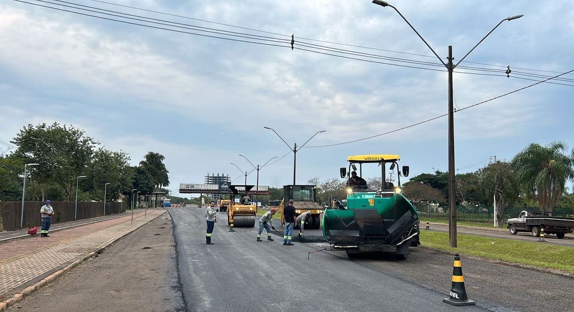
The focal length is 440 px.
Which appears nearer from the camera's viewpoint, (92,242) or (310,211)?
(92,242)

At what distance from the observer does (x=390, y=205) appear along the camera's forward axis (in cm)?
1221

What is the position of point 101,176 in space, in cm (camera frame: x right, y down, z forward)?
(-2443, 269, 5788)

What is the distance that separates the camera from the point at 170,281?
9227mm

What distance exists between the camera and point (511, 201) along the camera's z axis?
4322 centimetres

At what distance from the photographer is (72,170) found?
138 feet

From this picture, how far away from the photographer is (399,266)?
11266 millimetres

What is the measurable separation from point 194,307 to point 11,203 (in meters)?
22.6

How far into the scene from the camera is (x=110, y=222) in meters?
36.1

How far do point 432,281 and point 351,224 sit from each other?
3.65 meters

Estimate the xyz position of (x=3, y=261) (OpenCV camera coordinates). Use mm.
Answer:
(-7762, 2885, 12047)

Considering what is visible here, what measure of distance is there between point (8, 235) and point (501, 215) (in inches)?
1569

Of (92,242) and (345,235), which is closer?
(345,235)

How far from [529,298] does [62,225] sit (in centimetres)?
3051

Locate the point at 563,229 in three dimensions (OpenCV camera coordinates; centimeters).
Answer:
(1589, 421, 2531)

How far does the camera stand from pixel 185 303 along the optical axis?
23.5 feet

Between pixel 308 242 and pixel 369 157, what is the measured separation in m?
5.38

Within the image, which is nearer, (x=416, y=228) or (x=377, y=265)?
(x=377, y=265)

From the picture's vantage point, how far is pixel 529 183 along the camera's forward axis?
37938mm

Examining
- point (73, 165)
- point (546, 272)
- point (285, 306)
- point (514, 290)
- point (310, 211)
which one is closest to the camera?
point (285, 306)

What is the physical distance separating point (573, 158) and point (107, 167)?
173ft

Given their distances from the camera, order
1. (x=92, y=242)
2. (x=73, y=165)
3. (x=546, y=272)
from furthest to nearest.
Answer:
(x=73, y=165) → (x=92, y=242) → (x=546, y=272)

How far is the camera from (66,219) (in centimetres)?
3753
